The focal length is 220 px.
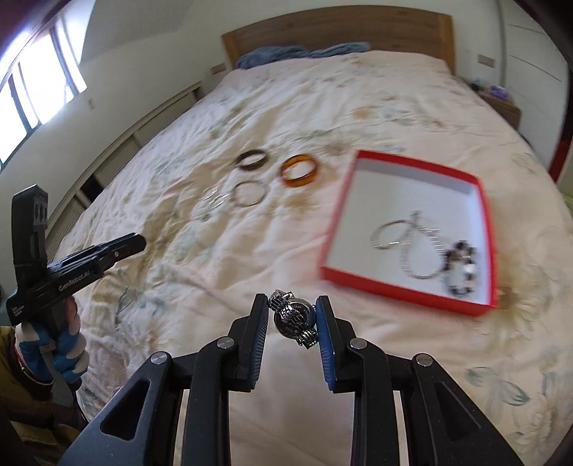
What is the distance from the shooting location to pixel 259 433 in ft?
0.503

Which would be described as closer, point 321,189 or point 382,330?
point 382,330

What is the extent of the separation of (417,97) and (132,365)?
97.5 centimetres

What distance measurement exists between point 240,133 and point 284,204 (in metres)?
0.293

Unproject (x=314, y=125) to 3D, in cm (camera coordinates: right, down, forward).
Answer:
(5.5, -29.2, 48.5)

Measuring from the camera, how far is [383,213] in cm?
28.3

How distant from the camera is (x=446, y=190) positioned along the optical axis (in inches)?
10.95

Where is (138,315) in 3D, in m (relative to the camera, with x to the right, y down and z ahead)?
(-0.239, 0.111, 0.271)

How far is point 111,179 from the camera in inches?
45.69

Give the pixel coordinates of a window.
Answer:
(32, 82)

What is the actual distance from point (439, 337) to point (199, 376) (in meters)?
0.225

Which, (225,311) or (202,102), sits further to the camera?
(202,102)

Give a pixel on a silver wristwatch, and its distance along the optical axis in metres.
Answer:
(294, 318), 0.114 metres

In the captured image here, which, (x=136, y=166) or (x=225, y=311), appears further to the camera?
(x=136, y=166)

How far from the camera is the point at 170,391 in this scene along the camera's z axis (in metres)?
0.051

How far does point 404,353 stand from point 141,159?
108.3 cm

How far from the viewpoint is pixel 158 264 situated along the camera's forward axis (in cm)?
33.6

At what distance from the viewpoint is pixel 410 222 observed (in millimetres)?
266

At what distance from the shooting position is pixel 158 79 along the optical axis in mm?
1229

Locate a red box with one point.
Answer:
(480, 214)
